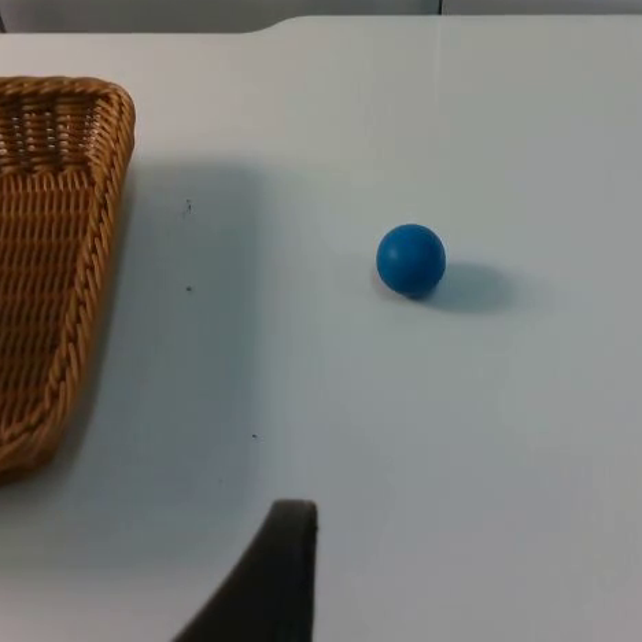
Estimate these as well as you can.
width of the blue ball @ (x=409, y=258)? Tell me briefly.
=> The real width of the blue ball @ (x=409, y=258) is roughly 4.3 centimetres.
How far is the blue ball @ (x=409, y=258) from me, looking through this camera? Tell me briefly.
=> The range from the camera to the blue ball @ (x=409, y=258) is 49.1 centimetres.
